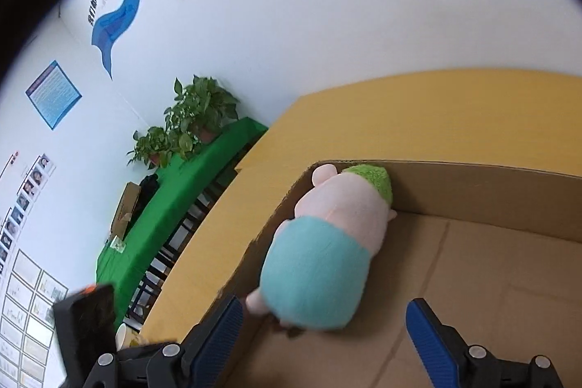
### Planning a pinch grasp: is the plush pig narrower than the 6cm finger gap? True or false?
False.

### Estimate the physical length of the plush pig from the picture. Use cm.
Around 17.6cm.

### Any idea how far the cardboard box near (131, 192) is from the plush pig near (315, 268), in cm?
Around 131.8cm.

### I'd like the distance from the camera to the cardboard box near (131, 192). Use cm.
Around 105.0cm.

